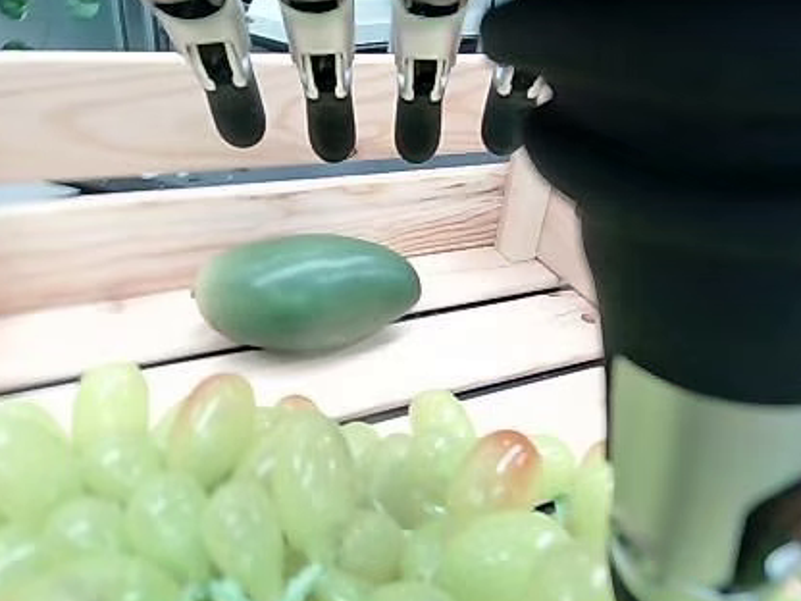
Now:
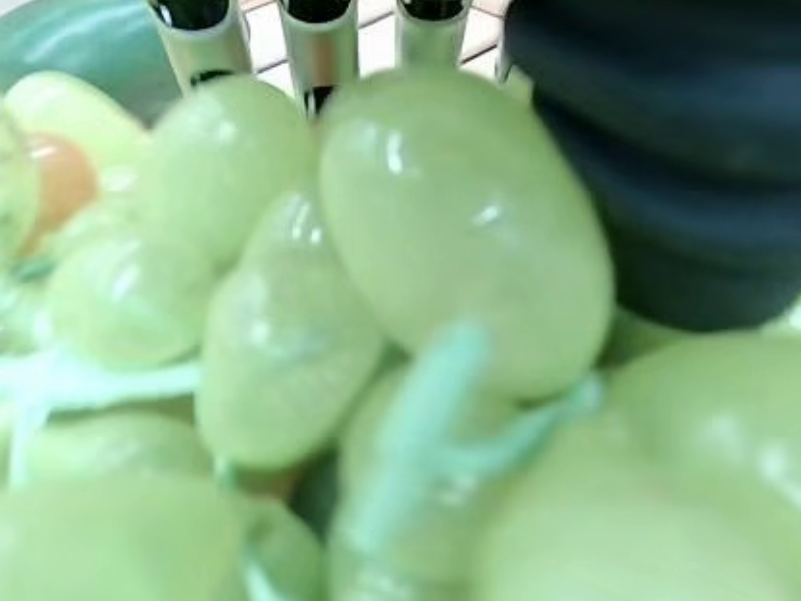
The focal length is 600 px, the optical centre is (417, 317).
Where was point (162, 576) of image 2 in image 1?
out of view
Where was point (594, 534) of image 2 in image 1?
out of view
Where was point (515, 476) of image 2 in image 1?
out of view
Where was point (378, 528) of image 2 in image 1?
out of view
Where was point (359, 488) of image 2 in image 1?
out of view
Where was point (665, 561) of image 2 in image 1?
out of view
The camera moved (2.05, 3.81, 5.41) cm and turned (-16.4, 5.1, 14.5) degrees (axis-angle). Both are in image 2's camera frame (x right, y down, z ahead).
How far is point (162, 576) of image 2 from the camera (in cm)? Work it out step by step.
Same point in image 1: out of view, so can't triangulate
Estimated depth ≈ 7.2 cm
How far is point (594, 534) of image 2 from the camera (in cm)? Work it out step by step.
Same point in image 1: out of view, so can't triangulate
Estimated depth ≈ 6.4 cm
